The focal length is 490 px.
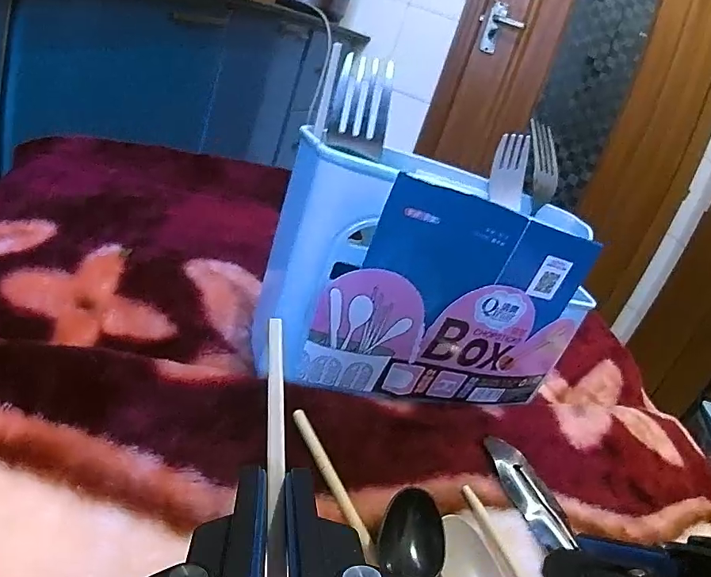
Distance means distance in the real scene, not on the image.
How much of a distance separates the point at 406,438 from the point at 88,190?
29.6 cm

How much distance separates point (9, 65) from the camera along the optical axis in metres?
0.412

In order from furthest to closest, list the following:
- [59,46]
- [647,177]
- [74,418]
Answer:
[647,177] > [59,46] > [74,418]

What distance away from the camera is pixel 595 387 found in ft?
1.252

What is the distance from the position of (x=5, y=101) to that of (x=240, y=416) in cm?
50.2

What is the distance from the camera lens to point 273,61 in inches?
40.32

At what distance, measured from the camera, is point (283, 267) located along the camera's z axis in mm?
230

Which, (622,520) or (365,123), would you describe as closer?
(365,123)

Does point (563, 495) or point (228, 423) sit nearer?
point (228, 423)

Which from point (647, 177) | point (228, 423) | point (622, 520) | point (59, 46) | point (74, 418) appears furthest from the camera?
point (647, 177)

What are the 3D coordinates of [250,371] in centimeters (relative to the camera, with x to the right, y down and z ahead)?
(-5.5, 4.4, 25.2)

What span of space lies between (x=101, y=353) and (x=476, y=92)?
1.459m

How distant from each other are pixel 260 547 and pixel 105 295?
0.685 ft

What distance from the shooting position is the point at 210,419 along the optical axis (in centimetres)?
19.4

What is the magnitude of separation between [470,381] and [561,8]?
1452 millimetres

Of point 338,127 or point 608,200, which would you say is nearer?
point 338,127

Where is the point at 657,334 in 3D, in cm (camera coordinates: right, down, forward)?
(92.1, 10.4, 127.5)

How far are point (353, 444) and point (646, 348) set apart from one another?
1.424 metres

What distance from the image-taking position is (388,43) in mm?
1446

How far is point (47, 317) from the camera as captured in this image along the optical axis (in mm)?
224

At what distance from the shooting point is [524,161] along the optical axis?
0.276 metres

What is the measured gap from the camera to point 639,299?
1.457 meters

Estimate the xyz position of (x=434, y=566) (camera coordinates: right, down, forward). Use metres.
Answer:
(0.032, 0.099, 0.157)
